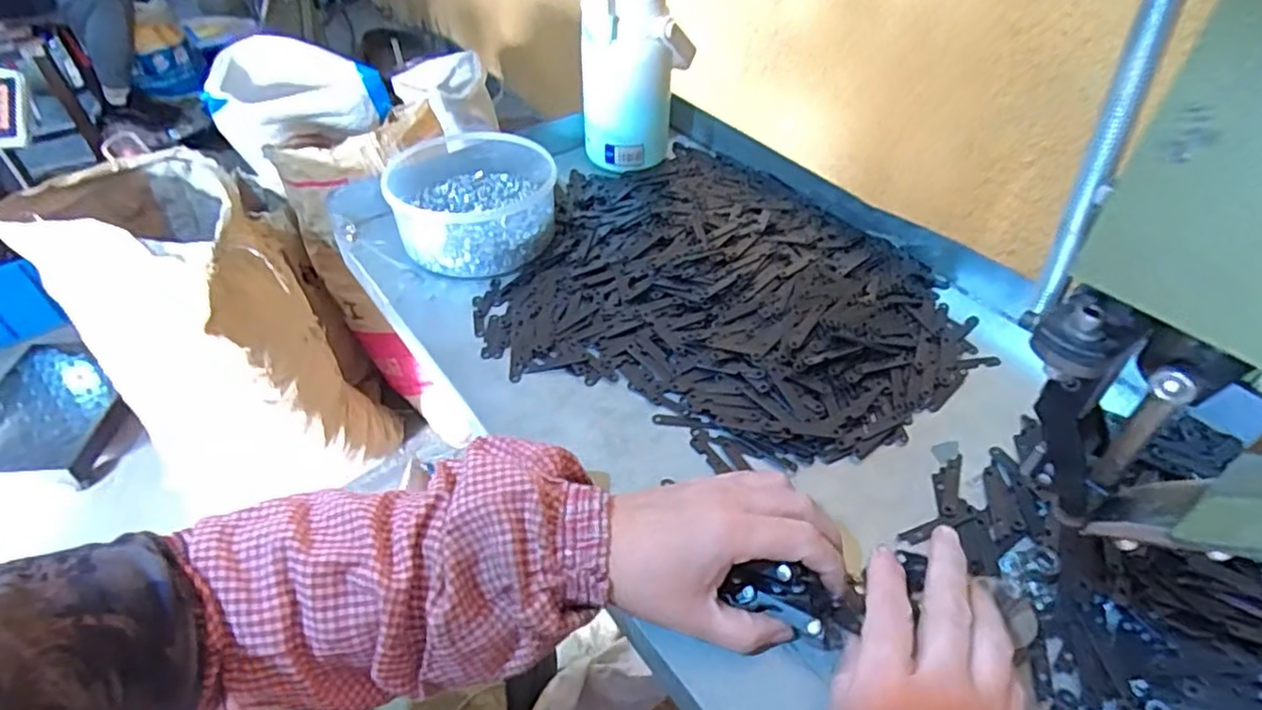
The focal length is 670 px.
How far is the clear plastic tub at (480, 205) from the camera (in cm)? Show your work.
Endpoints: (380, 183), (556, 183)
Real size: about 16.4 cm
Size in the image = 556 - 380 = 176 px
Distance = focal length * real size / size in the image = 670 * 16.4 / 176 = 62.4 cm
